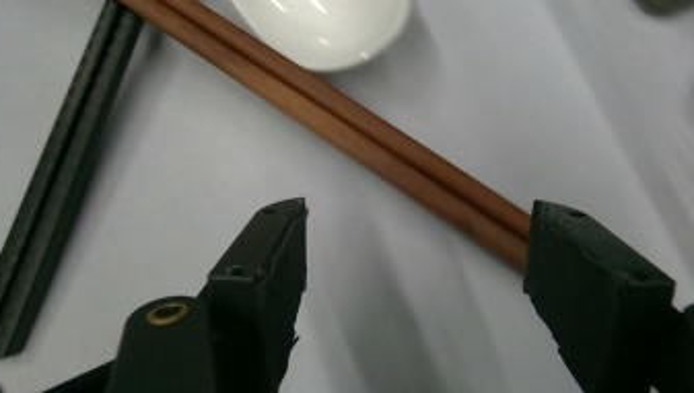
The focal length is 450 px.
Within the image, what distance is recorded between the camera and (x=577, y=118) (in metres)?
0.14

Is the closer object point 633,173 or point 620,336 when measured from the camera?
point 620,336

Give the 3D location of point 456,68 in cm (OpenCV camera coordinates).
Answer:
(3.6, -4.2, 14.4)

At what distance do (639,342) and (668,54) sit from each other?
12.4 centimetres

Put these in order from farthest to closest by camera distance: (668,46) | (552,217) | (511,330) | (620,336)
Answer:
1. (668,46)
2. (511,330)
3. (552,217)
4. (620,336)

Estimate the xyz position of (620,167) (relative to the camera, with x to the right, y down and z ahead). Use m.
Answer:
(0.085, -0.009, 0.134)

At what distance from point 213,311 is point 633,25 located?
0.524 ft

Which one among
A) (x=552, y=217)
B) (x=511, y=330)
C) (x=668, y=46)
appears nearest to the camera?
(x=552, y=217)

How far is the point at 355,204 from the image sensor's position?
134mm

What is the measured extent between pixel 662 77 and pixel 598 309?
113 mm

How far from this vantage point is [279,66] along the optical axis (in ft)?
0.42

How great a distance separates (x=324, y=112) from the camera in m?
0.13

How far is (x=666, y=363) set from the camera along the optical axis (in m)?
0.06

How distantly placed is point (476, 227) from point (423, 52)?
0.200 feet

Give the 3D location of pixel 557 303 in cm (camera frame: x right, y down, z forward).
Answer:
(3.9, 2.0, 8.0)

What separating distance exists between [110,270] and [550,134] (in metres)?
0.14

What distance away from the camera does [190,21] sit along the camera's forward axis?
5.36 inches

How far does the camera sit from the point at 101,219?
135 mm

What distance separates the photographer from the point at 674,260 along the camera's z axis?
0.13m

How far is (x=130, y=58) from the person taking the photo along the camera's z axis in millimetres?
140

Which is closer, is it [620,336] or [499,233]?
[620,336]

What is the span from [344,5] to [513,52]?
0.190ft
